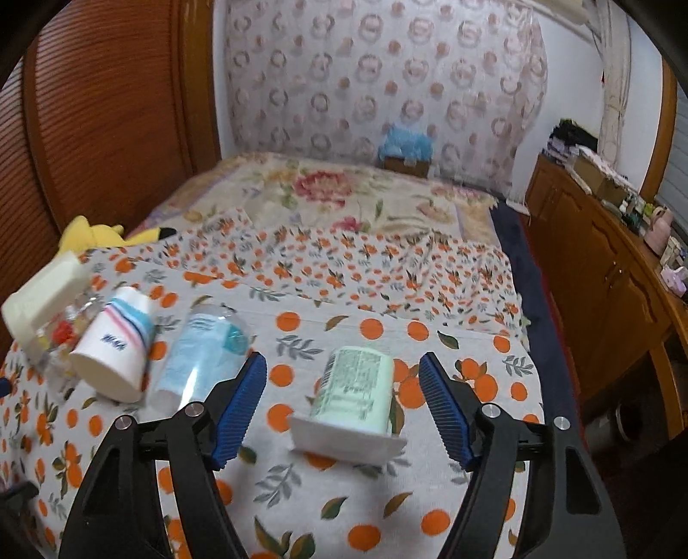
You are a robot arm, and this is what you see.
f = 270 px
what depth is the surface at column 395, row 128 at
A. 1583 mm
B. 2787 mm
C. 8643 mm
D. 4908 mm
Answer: A
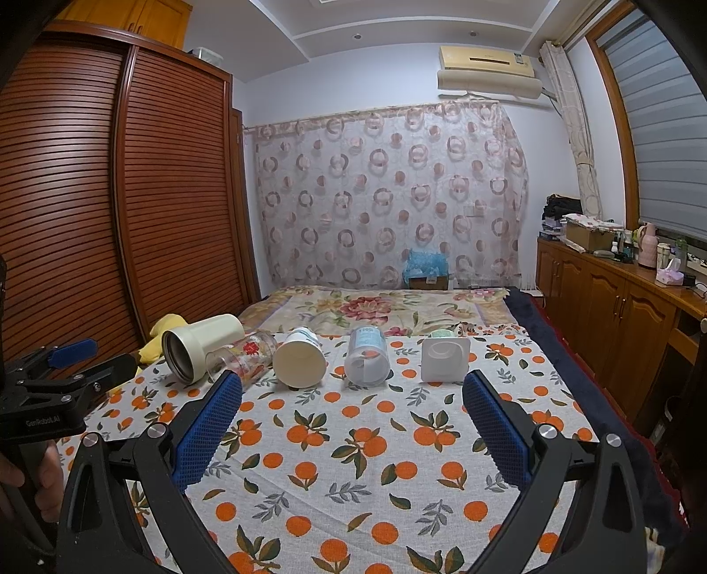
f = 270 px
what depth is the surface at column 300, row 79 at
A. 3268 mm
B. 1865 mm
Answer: B
